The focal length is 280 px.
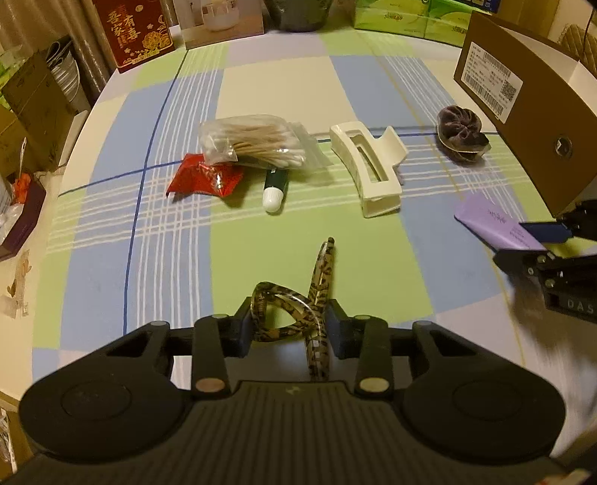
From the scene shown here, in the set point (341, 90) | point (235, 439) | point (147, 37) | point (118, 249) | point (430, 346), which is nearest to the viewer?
point (235, 439)

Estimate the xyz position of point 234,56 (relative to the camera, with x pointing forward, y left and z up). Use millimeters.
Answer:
(331, 90, 267)

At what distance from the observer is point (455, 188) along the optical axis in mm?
221

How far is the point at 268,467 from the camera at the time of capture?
3.8cm

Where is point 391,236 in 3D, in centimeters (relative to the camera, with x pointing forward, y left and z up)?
(20.0, -6.9, 0.4)

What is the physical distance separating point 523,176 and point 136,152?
42.3cm

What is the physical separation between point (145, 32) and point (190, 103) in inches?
8.01

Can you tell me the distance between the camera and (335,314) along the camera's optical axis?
0.390 feet

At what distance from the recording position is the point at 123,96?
304mm

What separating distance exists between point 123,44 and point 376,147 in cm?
42.3

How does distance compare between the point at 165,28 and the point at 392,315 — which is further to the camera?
the point at 165,28

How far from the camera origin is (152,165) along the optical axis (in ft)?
0.79

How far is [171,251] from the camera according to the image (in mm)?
199

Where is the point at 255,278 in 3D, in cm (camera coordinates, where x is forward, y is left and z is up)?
(18.8, 2.9, -2.4)

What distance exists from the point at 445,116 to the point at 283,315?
23.0cm

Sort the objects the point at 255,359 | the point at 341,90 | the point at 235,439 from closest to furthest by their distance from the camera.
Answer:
the point at 235,439 < the point at 255,359 < the point at 341,90

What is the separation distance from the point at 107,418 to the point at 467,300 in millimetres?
211

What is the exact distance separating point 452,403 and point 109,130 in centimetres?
39.2

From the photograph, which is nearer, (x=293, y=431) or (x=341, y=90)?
(x=293, y=431)

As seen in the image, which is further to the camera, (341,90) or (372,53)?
(372,53)

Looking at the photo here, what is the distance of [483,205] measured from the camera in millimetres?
205

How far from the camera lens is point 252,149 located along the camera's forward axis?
0.20 metres

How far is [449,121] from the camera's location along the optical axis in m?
0.22
